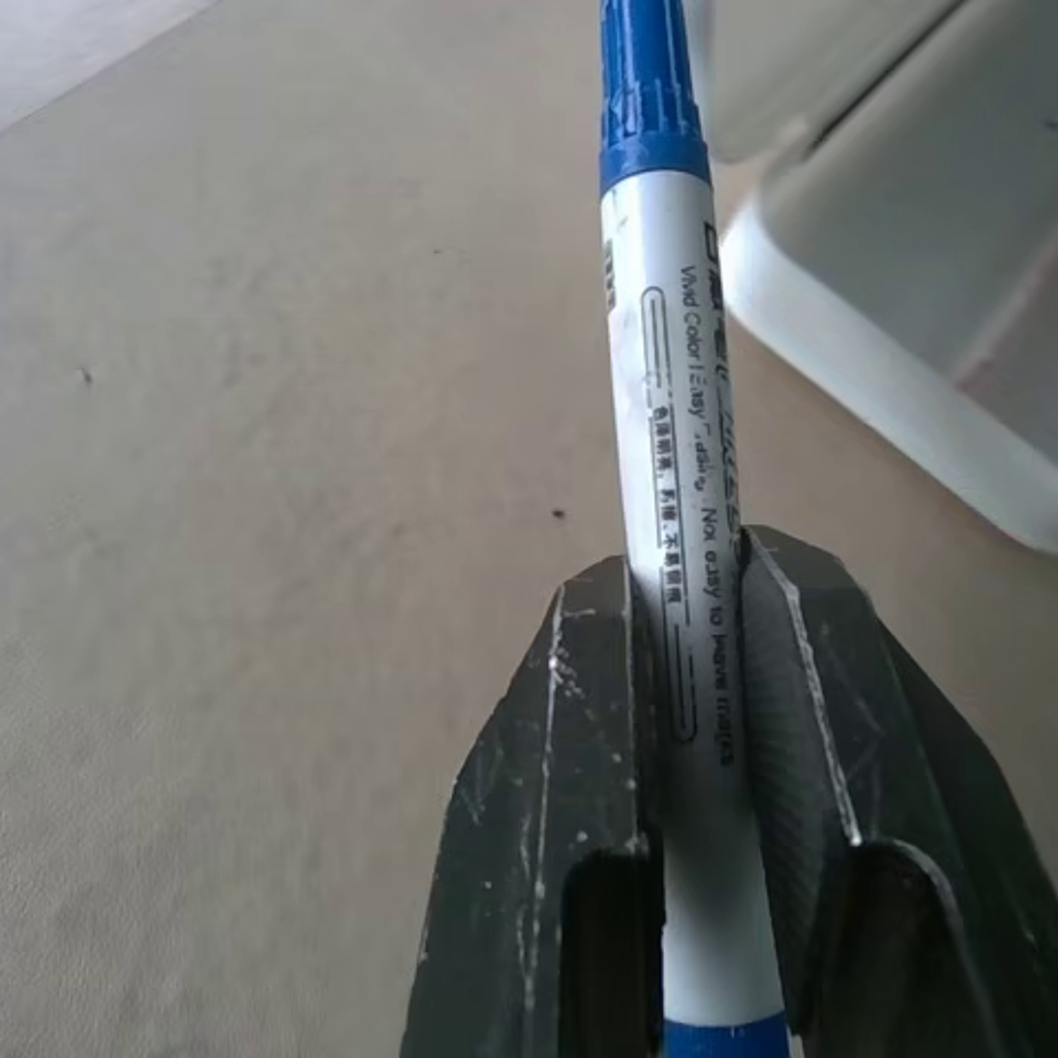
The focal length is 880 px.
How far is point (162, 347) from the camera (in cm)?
12.9
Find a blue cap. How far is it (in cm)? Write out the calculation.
Location: (651, 115)
Edges: (605, 96), (693, 96)
Span in pixels = 693 − 605 = 88 px
Physical span ≈ 1.0 cm
Depth = focal length × physical span / span in pixels = 880 × 1.0 / 88 = 10.0 cm
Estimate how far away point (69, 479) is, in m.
0.118
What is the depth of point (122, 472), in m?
0.120
